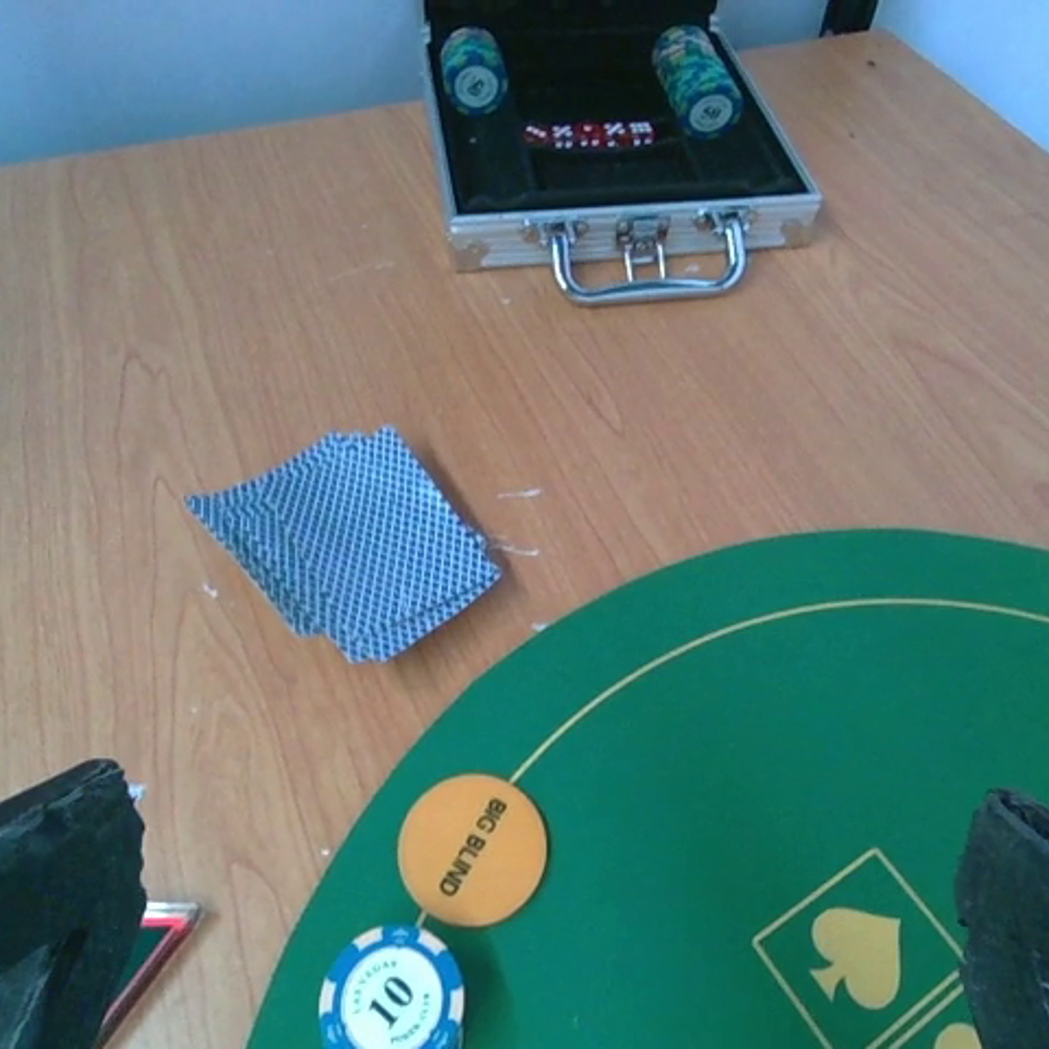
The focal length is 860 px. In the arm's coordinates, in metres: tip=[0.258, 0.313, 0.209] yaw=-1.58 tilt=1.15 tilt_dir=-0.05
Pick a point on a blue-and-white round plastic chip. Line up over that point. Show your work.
Blue-and-white round plastic chip: pixel (394, 988)
Where the gripper would land: (513, 1042)
Error right in the image ≈ -0.034 m
Error up in the image ≈ 0.010 m
Image right, in the arm's axes = (cos(yaw), sin(yaw)) = (cos(-1.58), sin(-1.58)) = (-0.009, -1.000)
Image up, in the arm's axes = (-sin(yaw), cos(yaw)) = (1.000, -0.009)
Move = error right * image right + error up * image up = -0.034 * (-0.009, -1.000) + 0.010 * (1.000, -0.009) = (0.010, 0.034) m
New position = tip + move = (0.258, 0.313) + (0.010, 0.034) = (0.268, 0.347) m
Length of the move = sqrt(0.010^2 + 0.034^2) = 0.035 m
Already lined up (within 0.02 m)? 0.035 >= 0.02, so no
